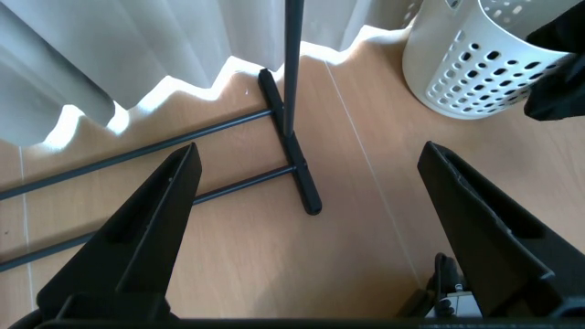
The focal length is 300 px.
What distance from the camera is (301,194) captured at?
2.345 ft

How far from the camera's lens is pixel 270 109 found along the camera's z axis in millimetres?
770

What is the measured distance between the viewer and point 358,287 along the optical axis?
666 millimetres

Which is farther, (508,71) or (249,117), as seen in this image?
(249,117)

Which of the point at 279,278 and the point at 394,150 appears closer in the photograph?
the point at 279,278

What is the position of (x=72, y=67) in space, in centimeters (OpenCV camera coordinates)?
(-40.7, -17.9, 55.8)

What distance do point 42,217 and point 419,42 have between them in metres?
0.970

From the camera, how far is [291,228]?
70.0 cm

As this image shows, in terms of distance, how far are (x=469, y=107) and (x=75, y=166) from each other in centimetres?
96.0

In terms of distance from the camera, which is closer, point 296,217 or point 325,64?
point 296,217

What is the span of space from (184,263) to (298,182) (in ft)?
1.041

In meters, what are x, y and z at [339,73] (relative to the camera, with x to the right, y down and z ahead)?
(0.137, -0.248, 0.832)

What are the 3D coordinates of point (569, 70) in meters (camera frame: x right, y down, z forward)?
(0.476, -0.157, 0.509)

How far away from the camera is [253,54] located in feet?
2.466

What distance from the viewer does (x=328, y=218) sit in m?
0.709

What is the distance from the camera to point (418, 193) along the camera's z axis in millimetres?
735

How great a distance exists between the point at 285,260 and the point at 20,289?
1.899 ft

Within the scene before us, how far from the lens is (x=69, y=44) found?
1.680 ft

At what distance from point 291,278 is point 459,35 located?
1.951 ft

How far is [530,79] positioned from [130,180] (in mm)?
881

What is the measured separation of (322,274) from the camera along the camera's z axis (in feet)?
2.204
